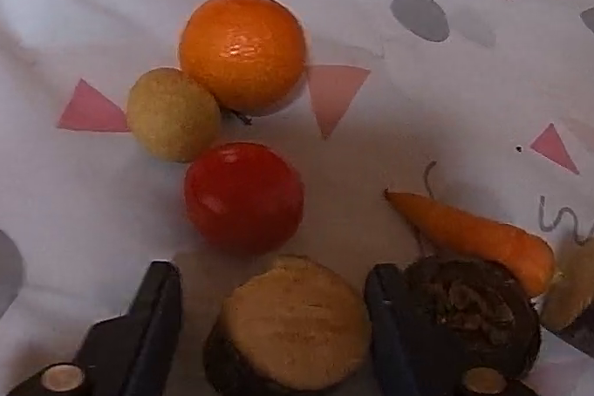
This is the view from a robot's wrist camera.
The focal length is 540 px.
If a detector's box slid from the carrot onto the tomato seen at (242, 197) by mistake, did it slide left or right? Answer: Left
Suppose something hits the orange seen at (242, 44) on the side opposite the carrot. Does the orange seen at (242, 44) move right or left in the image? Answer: Right
